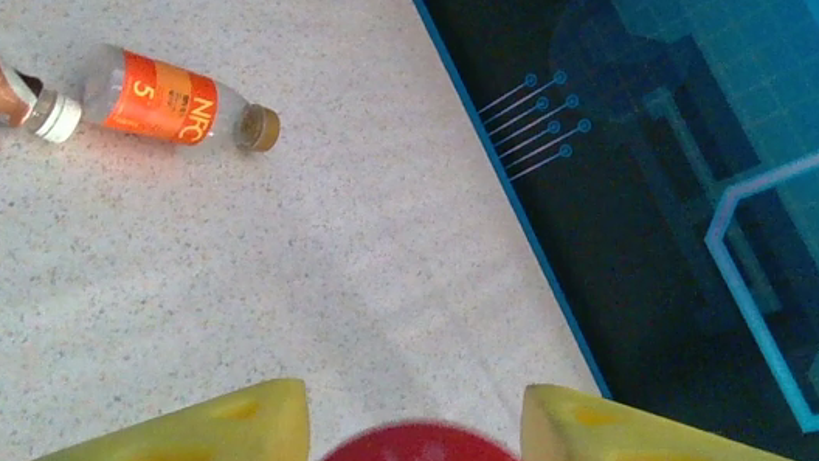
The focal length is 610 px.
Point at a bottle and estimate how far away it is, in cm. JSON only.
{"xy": [141, 95], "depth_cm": 42.3}
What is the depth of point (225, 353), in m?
0.450
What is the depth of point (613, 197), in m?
0.799
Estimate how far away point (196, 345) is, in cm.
43.7
